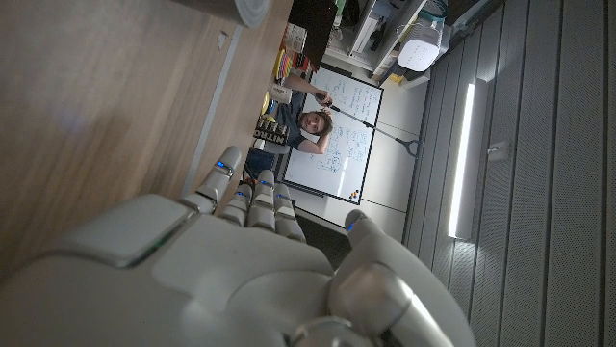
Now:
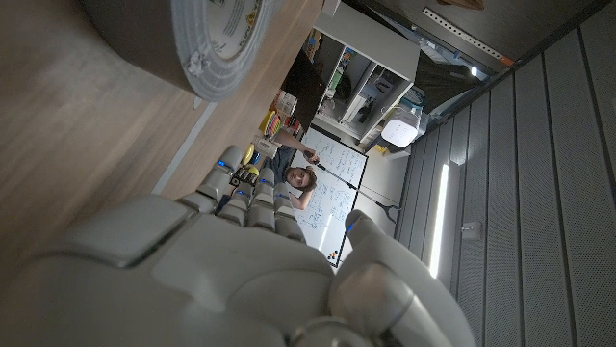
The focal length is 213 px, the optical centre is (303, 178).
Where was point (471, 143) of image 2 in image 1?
[502, 52]
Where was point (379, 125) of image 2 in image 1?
[395, 50]
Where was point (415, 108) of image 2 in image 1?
[436, 21]
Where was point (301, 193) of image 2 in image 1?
[318, 138]
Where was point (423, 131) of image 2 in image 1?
[445, 48]
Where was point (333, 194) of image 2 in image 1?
[349, 135]
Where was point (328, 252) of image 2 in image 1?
[349, 192]
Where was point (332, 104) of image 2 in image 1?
[339, 34]
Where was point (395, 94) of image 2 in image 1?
[412, 8]
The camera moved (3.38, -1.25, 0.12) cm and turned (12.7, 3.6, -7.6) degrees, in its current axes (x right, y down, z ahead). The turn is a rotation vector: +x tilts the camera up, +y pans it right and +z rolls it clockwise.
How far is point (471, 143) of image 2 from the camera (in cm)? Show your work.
Same point in image 1: (502, 52)
Lens distortion: small, but non-square pixels can throw off triangulation
Depth ~ 187.6 cm
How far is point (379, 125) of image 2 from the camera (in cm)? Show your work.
Same point in image 1: (395, 50)
Lens distortion: small, but non-square pixels can throw off triangulation
Depth ~ 208.1 cm
